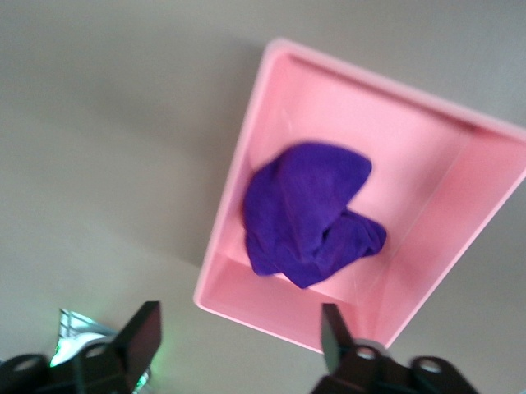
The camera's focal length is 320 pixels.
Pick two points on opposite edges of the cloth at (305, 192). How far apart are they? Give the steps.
Actual size: about 18.6 cm
Opposite edges: (295, 145), (324, 279)
Size in pixels = sqrt((324 - 295)^2 + (279 - 145)^2) = 137 px
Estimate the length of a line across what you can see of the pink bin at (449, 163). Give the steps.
Actual size: about 24.6 cm
Opposite edges: (230, 169), (461, 255)
Size in pixels = sqrt((461 - 230)^2 + (255 - 169)^2) = 246 px
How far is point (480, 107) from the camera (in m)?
0.343
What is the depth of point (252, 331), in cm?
55.5
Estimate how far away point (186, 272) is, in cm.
52.0
